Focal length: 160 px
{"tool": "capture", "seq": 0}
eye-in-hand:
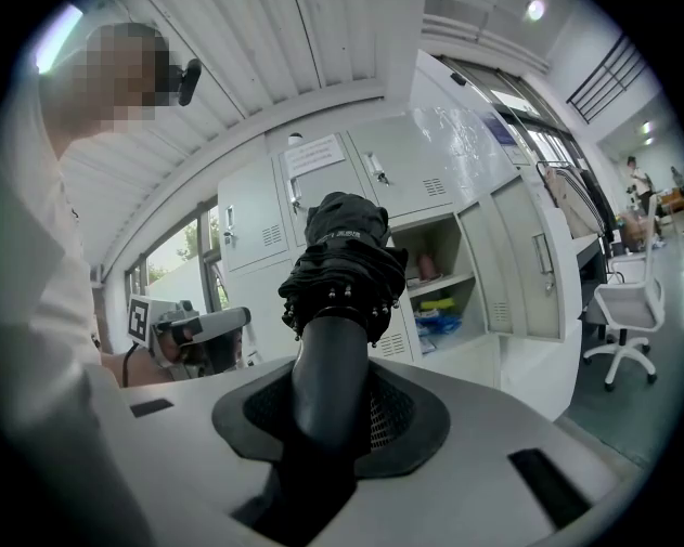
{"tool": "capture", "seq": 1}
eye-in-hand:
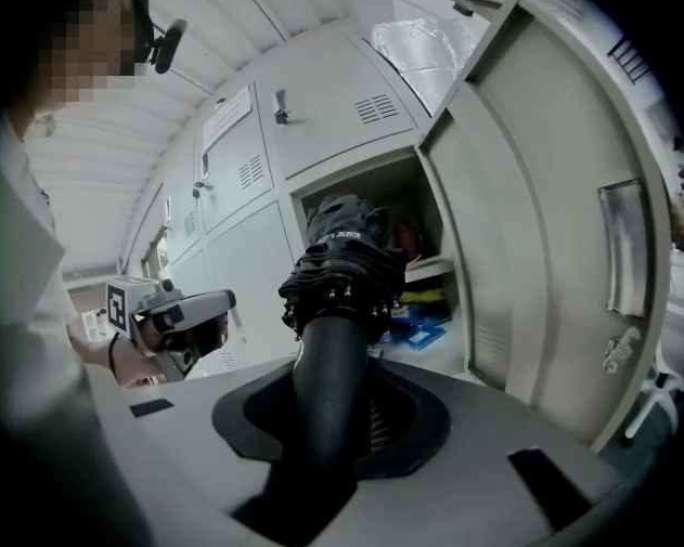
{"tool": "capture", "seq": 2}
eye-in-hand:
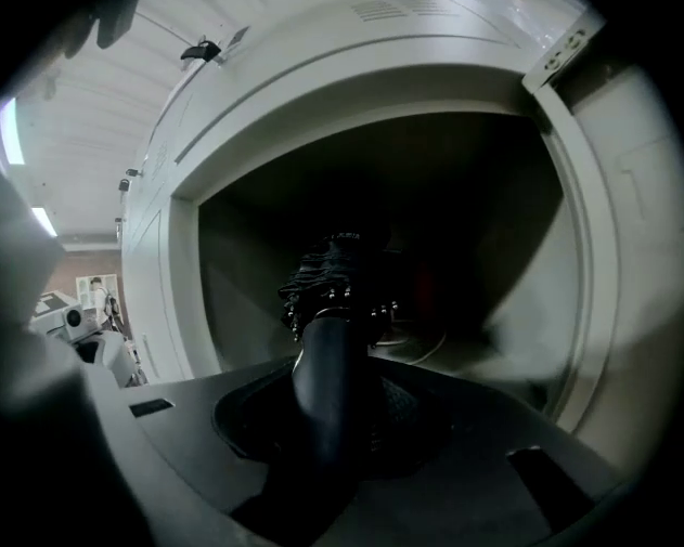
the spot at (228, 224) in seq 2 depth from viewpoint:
17 cm
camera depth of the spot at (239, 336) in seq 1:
38 cm
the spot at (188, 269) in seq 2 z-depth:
11 cm
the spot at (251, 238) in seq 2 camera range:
20 cm
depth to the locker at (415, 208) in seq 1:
55 cm
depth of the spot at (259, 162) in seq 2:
8 cm
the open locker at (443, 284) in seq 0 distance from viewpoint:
51 cm
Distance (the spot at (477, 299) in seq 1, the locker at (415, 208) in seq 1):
44 cm
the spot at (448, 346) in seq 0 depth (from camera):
46 cm
